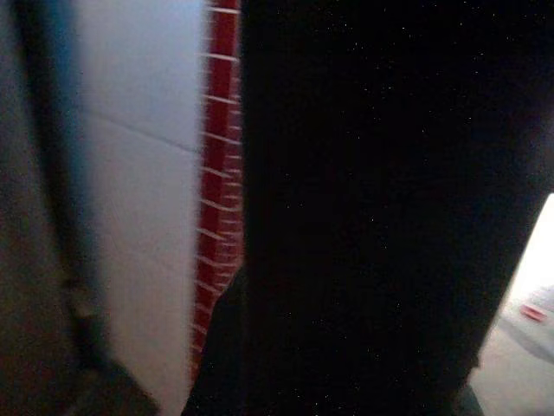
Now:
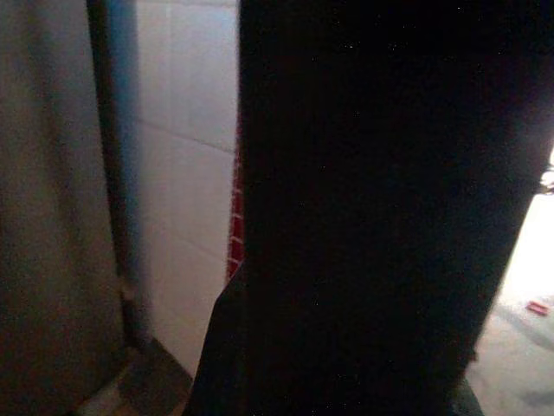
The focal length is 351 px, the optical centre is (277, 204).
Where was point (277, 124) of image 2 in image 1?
moved
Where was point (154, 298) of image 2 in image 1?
[113, 317]
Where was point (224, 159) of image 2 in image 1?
[186, 159]
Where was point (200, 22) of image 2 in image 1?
out of view
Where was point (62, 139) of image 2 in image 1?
out of view
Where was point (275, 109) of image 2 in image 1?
moved
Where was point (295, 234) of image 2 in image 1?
moved
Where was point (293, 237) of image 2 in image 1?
moved
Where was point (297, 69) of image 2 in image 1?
moved
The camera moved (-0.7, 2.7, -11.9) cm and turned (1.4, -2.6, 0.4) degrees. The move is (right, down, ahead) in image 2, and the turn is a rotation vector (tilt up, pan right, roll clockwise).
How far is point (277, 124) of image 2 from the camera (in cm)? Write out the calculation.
Match in image 1: it moved, so can't triangulate
Depth: about 5.7 cm
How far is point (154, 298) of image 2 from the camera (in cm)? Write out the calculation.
Match in image 1: (113, 317)
Lens distortion: small
Corrected for the turn = (113, 317) rotated by (-1.4, 2.6, -0.4) degrees = (132, 325)
Shift in y = 325 - 298 = 27 px
Pixels from centre = 325 - 204 = 121 px
Depth = (focal length * move down - pixels from centre * move ahead) / shift = (351 * 2.7 - 121 * (-11.9)) / 27 = (947.7 - (-1439.9)) / 27 = 2387.6 / 27 = 88.4 cm
